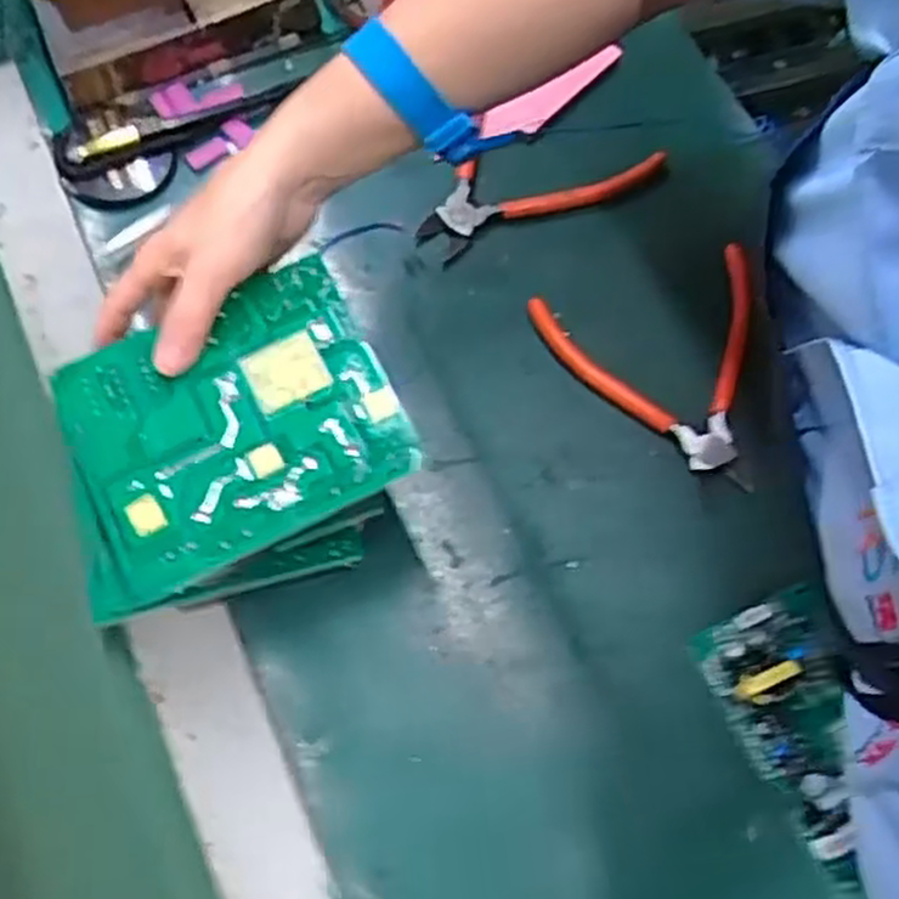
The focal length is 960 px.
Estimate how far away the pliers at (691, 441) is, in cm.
53.0
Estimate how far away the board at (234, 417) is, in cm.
41.3
